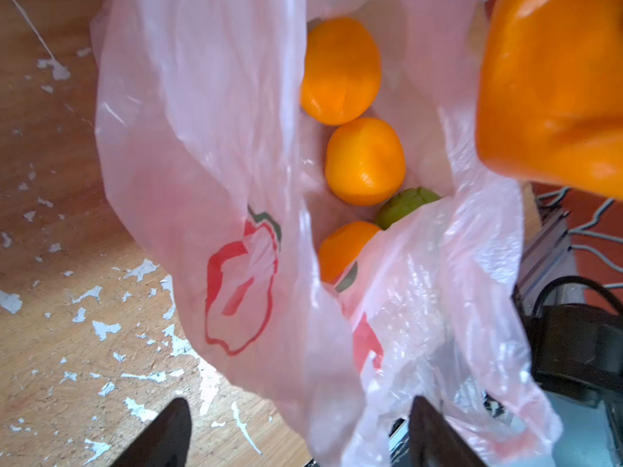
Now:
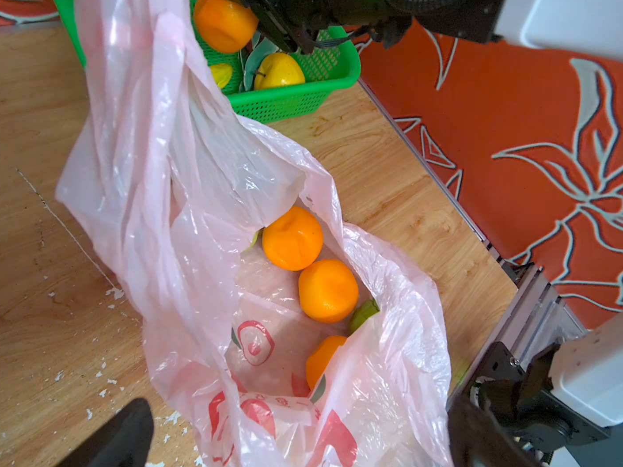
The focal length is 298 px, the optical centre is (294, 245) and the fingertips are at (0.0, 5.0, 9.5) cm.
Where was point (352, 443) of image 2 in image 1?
[378, 350]
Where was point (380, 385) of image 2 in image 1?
[416, 290]
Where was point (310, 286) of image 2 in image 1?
[350, 147]
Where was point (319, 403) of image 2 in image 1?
[347, 293]
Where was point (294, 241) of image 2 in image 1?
[345, 75]
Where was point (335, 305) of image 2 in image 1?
[376, 181]
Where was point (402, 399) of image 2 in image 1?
[464, 309]
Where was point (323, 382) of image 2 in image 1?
[353, 270]
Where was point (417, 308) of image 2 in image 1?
[504, 202]
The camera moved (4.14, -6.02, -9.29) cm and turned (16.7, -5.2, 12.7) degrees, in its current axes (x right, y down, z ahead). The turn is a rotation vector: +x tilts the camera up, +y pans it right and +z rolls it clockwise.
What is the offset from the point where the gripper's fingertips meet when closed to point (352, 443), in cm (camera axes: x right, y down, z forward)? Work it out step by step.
Match in image 1: (378, 350)
Lens distortion: small
With the camera's turn undone = (378, 350) rotated by (-16.7, 5.2, -12.7) degrees = (461, 438)
Parallax in x = 461 − 352 = 109 px
Pixels from centre = 461 − 294 = 167 px
Depth = (focal length × move right − pixels from centre × move ahead) ÷ parallax = (298 × 4.14 − 167 × (-9.29)) ÷ 109 = (1233.72 − (-1551.43)) ÷ 109 = 2785.15 ÷ 109 = 25.6 cm
Right of the camera ≈ 5.0 cm
Down from the camera ≈ 16.1 cm
Offset = (right, down, depth) − fingertips = (5.0, 16.1, 25.6) − (0.0, 5.0, 9.5) = (5.0, 11.1, 16.1) cm
Would closing now pinch that exact spot? no
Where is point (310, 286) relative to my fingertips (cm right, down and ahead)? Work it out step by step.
Match in image 1: (350, 147)
Lens distortion: small, but non-square pixels can throw off triangulation
Depth ≈ 35.3 cm
Right of the camera ≈ 1.9 cm
Down from the camera ≈ 4.5 cm
Offset = (right, down, depth) − fingertips = (1.9, 4.5, 35.3) − (0.0, 5.0, 9.5) = (1.9, -0.5, 25.8) cm
Would closing now pinch that exact spot? no
